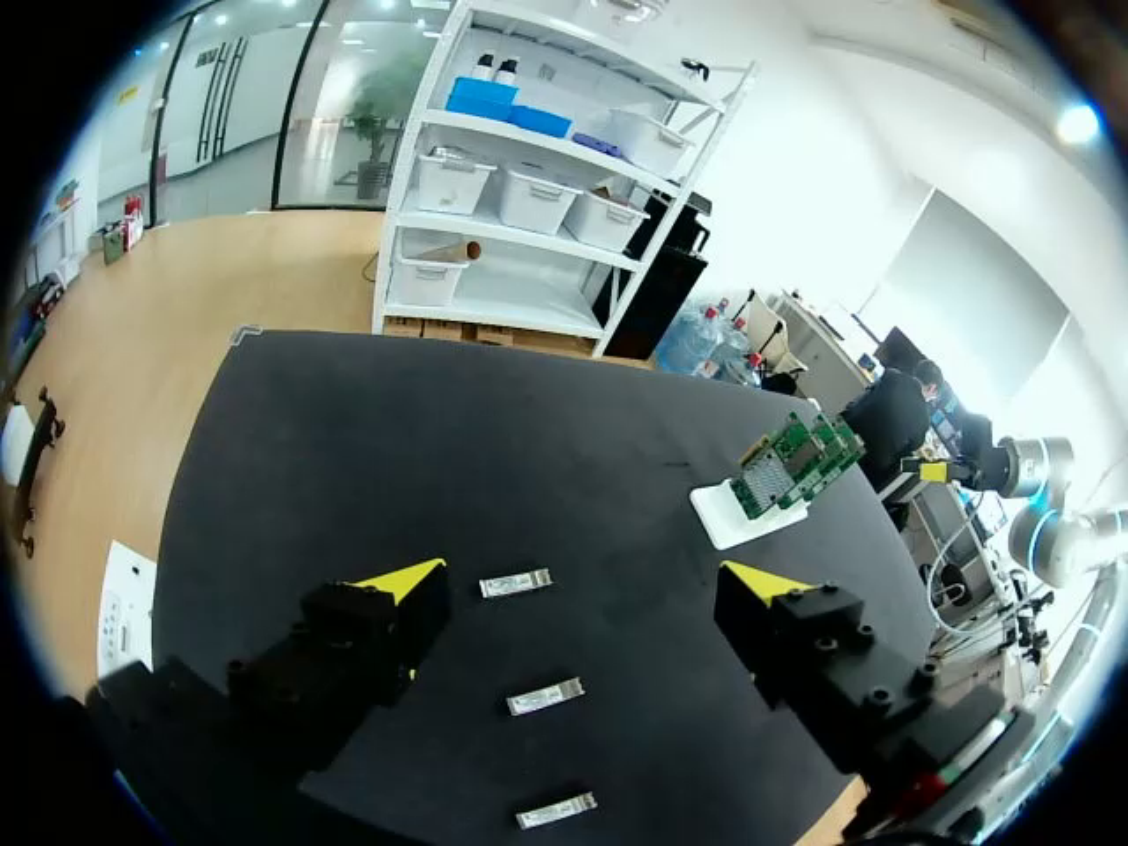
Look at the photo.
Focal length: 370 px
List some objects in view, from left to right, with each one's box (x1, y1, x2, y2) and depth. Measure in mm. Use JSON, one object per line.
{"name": "white metal shelf", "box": [384, 263, 603, 338], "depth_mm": 1632}
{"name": "white storage bin", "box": [390, 249, 469, 307], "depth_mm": 1294}
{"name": "white metal shelf", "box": [397, 190, 640, 271], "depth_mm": 1216}
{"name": "cardboard tube", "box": [414, 241, 481, 263], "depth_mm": 1264}
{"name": "white storage bin", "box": [418, 153, 497, 215], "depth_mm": 1072}
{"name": "white metal shelf", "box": [421, 109, 680, 196], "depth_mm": 1092}
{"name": "white storage bin", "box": [499, 164, 582, 234], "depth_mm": 1212}
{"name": "blue plastic bin", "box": [508, 106, 573, 137], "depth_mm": 954}
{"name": "white storage bin", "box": [564, 192, 650, 252], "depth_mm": 1362}
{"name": "white storage bin", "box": [608, 109, 694, 178], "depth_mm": 1168}
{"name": "white plastic stand", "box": [689, 479, 807, 550], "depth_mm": 413}

